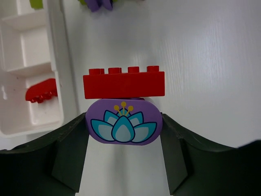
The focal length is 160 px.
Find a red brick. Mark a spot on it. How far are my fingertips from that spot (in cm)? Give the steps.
Where the fingertips would meet: pixel (124, 118), depth ≈ 14.9 cm
Red brick: pixel (123, 85), depth ≈ 12.2 cm
Ahead = object depth − fingertip depth = 12.2 − 14.9 = -2.7 cm
Right of the fingertips ≈ 0.0 cm
Down from the fingertips ≈ -2.8 cm
Straight-line distance = √(ahead² + right² + down²) = √((-2.7)² + 0.0² + (-2.8)²) = 3.9 cm
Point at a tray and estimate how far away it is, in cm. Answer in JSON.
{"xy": [55, 49], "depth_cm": 23.1}
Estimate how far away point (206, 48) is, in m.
0.258
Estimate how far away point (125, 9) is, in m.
0.278
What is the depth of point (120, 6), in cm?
27.9
